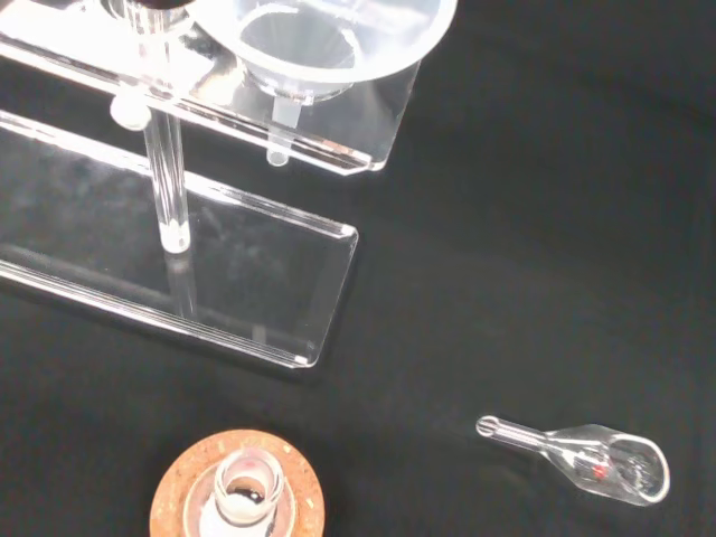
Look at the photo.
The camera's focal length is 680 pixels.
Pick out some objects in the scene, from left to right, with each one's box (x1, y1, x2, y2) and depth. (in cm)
- clear acrylic rack: [0, 0, 456, 368]; 38.2 cm
- glass tube: [123, 0, 190, 254]; 22.8 cm
- clear glass volumetric flask: [182, 447, 296, 537]; 27.2 cm
- clear glass volumetric flask: [477, 416, 670, 507]; 37.1 cm

